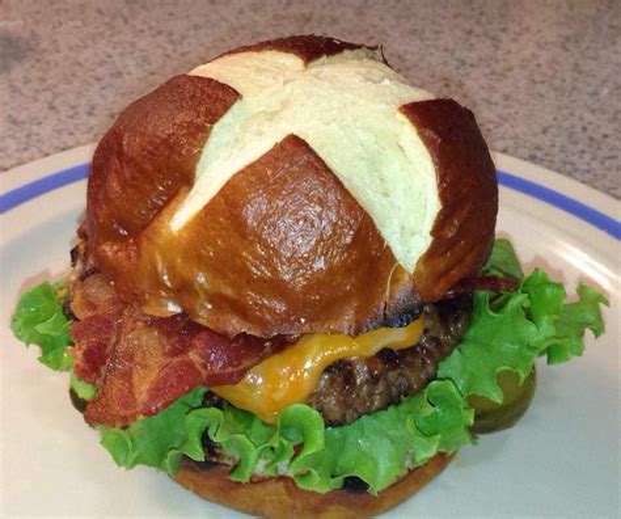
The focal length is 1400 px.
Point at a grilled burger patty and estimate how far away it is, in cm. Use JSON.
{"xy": [391, 367], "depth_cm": 37.2}
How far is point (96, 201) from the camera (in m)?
0.368
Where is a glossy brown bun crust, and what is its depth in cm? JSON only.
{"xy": [274, 218], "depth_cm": 34.0}
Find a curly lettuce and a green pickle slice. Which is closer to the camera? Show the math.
Curly lettuce: at (301, 439), depth ≈ 36.3 cm
Green pickle slice: at (508, 405), depth ≈ 41.2 cm
Compare the depths: 36.3 < 41.2
Closer to the camera: curly lettuce
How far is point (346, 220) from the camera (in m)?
0.339
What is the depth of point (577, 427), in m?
0.420
